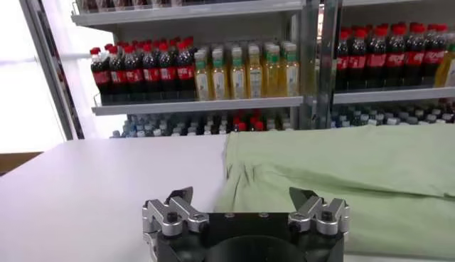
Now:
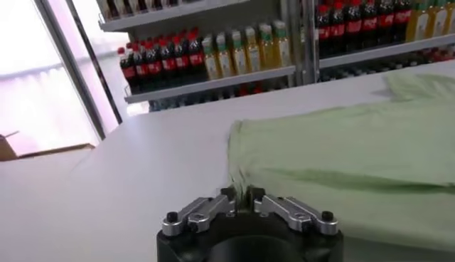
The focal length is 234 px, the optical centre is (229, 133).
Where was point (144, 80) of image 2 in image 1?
[119, 90]
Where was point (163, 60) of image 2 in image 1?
[145, 69]
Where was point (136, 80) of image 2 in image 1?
[110, 89]
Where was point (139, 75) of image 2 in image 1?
[114, 83]
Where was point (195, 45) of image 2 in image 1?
[185, 56]
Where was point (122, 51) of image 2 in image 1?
[96, 52]
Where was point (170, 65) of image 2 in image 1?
[153, 76]
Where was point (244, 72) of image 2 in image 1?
[241, 97]
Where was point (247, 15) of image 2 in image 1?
[253, 32]
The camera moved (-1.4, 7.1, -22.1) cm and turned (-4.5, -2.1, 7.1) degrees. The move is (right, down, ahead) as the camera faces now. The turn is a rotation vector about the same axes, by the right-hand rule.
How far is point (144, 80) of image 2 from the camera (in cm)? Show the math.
In image 1: (119, 90)
Lens distortion: small
Without the rotation = (119, 90) rotated by (4.5, 2.1, -7.1) degrees = (122, 85)
Disparity in x = 122 - 144 = -22 px
Pixels from centre = 122 - 229 = -107 px
Depth = (focal length · move right - pixels from centre · move ahead) / disparity = (234 · (-1.4) - (-107) · (-22.1)) / (-22) = (-327.6 - 2364.7) / (-22) = -2692.3 / (-22) = 122.4 cm
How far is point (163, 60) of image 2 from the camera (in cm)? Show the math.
In image 1: (145, 69)
Lens distortion: small
Without the rotation = (145, 69) rotated by (4.5, 2.1, -7.1) degrees = (144, 60)
Disparity in x = 144 - 163 = -19 px
Pixels from centre = 144 - 229 = -85 px
Depth = (focal length · move right - pixels from centre · move ahead) / disparity = (234 · (-1.4) - (-85) · (-22.1)) / (-19) = (-327.6 - 1878.5) / (-19) = -2206.1 / (-19) = 116.1 cm
